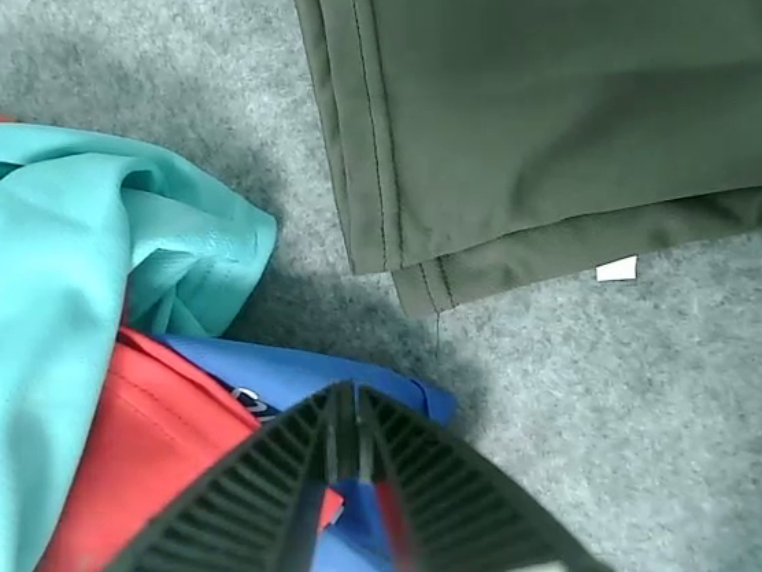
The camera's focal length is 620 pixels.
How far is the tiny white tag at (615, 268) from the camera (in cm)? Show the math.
Real size ~ 1.4 cm
Edges: (594, 270), (635, 268)
Size in the image = sqrt((635 - 594)**2 + (270 - 268)**2) = 41 px
Depth = focal length * real size / size in the image = 620 * 1.4 / 41 = 21.2 cm
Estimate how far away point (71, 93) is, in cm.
24.3
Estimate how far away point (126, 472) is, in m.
0.191
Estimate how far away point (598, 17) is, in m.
0.203
